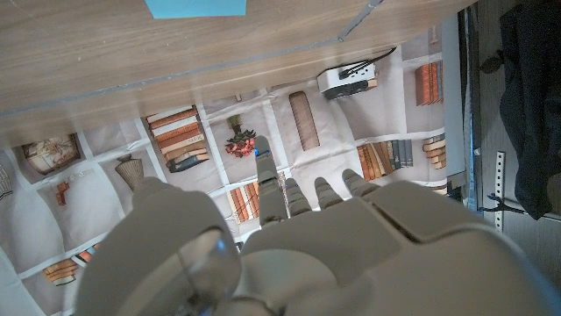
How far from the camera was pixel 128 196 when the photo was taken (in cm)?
58.6

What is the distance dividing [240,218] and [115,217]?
0.377 meters

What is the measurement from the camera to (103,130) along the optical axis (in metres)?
0.538

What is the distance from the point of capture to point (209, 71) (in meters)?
0.318

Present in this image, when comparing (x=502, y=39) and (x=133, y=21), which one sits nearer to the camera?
(x=133, y=21)

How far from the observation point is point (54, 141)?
531 millimetres

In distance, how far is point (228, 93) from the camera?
0.522 meters

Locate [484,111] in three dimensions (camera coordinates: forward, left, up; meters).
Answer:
(1.293, -1.380, 0.311)

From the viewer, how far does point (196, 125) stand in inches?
22.37

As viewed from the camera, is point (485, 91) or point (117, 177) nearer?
point (117, 177)

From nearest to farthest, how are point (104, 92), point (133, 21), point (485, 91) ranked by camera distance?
point (133, 21)
point (104, 92)
point (485, 91)

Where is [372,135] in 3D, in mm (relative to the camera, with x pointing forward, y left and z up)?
(642, -316, 83)

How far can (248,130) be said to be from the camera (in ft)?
1.920

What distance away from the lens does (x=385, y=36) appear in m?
0.366

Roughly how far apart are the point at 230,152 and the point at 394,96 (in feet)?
1.745

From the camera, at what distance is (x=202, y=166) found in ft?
1.930

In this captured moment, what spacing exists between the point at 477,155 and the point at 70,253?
2.199 m

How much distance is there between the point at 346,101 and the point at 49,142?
2.797ft

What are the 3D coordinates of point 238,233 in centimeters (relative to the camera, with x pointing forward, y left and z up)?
(62.8, 12.0, -20.7)

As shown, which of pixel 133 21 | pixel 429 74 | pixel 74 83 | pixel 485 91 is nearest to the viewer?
pixel 133 21

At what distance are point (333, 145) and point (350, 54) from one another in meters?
0.236

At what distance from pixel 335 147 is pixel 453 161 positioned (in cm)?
142.3

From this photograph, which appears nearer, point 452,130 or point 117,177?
point 117,177
